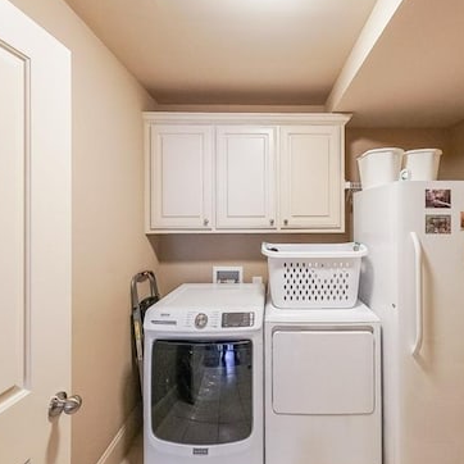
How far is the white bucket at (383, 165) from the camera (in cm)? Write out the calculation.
Edge pixels: (357, 165), (402, 165)
Actual size: about 29.5 cm
Size in the image = 402 - 357 = 45 px
Focal length: about 330 px
Depth = focal length * actual size / size in the image = 330 * 29.5 / 45 = 216.3 cm
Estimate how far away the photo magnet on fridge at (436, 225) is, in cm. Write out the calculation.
Edge pixels: (425, 224), (451, 224)
Actual size: about 13.3 cm
Size in the image = 451 - 425 = 26 px
Depth = focal length * actual size / size in the image = 330 * 13.3 / 26 = 168.8 cm
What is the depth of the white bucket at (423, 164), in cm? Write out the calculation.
Edge pixels: (403, 164), (439, 164)
Actual size: about 21.2 cm
Size in the image = 439 - 403 = 36 px
Depth = focal length * actual size / size in the image = 330 * 21.2 / 36 = 194.3 cm
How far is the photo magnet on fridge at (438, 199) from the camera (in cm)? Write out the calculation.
Edge pixels: (425, 198), (451, 198)
Actual size: about 13.2 cm
Size in the image = 451 - 425 = 26 px
Depth = focal length * actual size / size in the image = 330 * 13.2 / 26 = 167.5 cm
